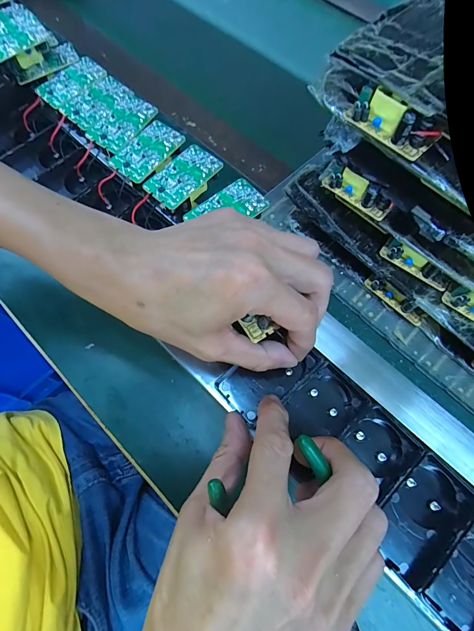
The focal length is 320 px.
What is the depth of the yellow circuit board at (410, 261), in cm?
28.6
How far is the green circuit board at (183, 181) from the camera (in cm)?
27.5
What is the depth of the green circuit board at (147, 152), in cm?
28.2
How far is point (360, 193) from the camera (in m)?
0.270
